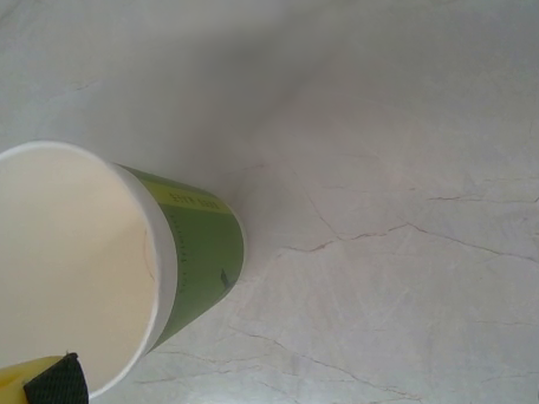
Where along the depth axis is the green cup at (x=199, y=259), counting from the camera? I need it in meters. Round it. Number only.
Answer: 0.18
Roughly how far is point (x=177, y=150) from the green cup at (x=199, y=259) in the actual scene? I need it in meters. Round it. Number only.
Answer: 0.10
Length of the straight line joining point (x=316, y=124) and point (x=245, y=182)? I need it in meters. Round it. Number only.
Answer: 0.05
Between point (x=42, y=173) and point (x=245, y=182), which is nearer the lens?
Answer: point (x=42, y=173)
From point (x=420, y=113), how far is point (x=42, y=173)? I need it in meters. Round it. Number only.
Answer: 0.17
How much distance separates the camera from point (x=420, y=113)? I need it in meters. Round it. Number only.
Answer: 0.23
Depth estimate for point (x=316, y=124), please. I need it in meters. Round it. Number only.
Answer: 0.24
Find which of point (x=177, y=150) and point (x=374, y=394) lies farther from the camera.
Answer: point (x=177, y=150)
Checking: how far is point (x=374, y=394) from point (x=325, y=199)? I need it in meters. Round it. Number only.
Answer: 0.10
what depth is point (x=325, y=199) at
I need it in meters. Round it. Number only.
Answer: 0.24
